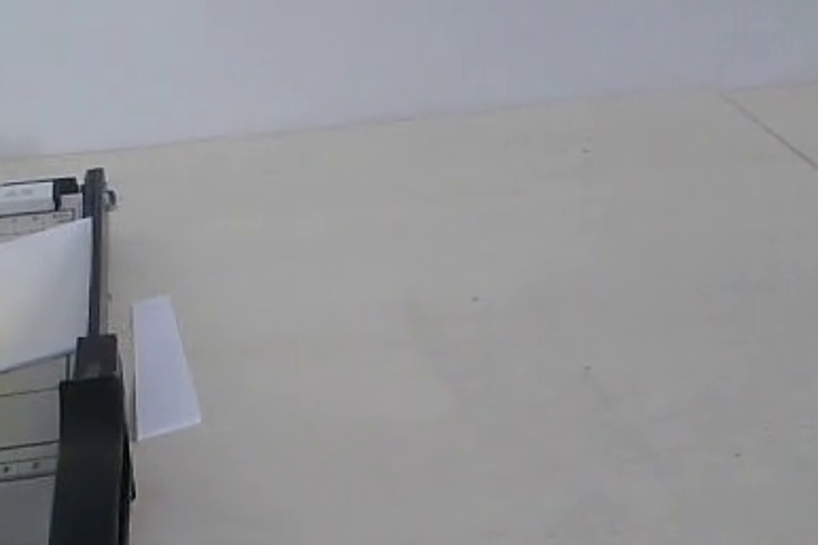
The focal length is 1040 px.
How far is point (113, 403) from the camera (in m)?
0.329
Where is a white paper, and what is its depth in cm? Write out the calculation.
Pixel: (168, 395)
Edge pixels: (137, 370), (187, 363)
Apparent span = √((187 - 137)² + (370 - 363)²) = 50 px
Real span ≈ 2.3 cm
Depth = focal length × real span / apparent span = 1040 × 2.3 / 50 = 47.8 cm
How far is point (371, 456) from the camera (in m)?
0.407
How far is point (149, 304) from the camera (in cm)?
50.9
